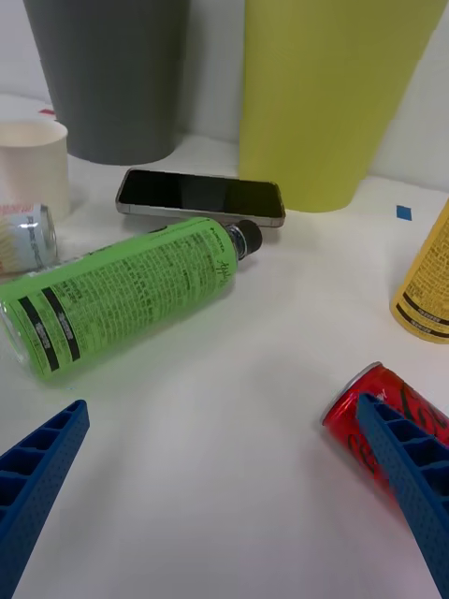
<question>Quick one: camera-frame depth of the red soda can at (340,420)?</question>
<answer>200 mm</answer>
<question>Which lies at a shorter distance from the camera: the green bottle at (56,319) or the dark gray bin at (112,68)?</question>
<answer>the green bottle</answer>
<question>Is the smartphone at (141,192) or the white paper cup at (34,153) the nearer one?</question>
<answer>the white paper cup</answer>
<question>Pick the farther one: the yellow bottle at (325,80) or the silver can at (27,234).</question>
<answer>the yellow bottle</answer>
